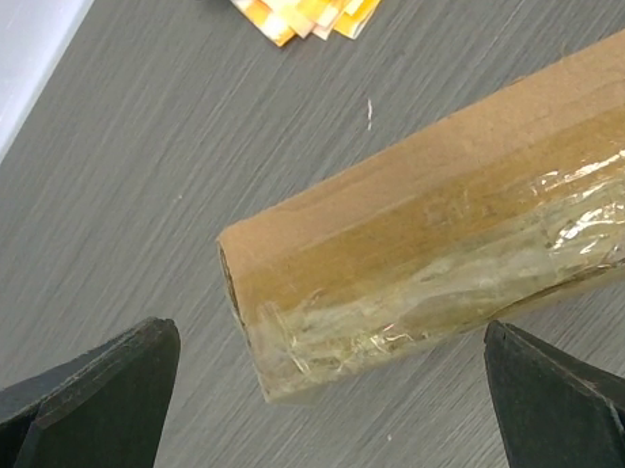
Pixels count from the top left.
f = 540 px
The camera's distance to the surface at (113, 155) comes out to 50.0 centimetres.
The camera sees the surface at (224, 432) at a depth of 39.8 centimetres.
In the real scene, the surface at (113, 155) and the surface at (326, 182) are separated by 37.7 centimetres, point to point.
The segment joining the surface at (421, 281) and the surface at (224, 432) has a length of 29.5 centimetres.
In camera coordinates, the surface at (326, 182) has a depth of 17.6 centimetres.
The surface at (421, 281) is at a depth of 15.6 centimetres.
